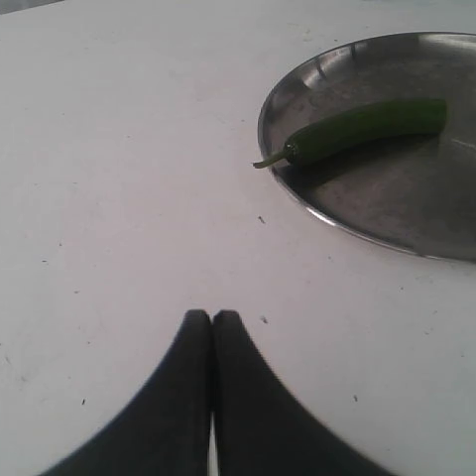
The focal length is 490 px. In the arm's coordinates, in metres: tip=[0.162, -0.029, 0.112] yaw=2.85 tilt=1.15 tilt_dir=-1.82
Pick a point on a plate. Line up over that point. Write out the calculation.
Plate: pixel (445, 212)
Spot straight below the gripper: below the image
Error right in the image ≈ 0.137 m
Error up in the image ≈ 0.159 m
Image right, in the arm's axes = (cos(yaw), sin(yaw)) = (cos(2.85), sin(2.85)) = (-0.958, 0.287)
Image up, in the arm's axes = (-sin(yaw), cos(yaw)) = (-0.287, -0.958)
Move = error right * image right + error up * image up = 0.137 * (-0.958, 0.287) + 0.159 * (-0.287, -0.958) = (-0.177, -0.113) m
Goal = tip + move = (0.162, -0.029) + (-0.177, -0.113) = (-0.015, -0.142) m
Distance to move = sqrt((-0.177)^2 + (-0.113)^2) = 0.210 m
Lined up already (within 0.02 m)? 0.210 >= 0.02, so no
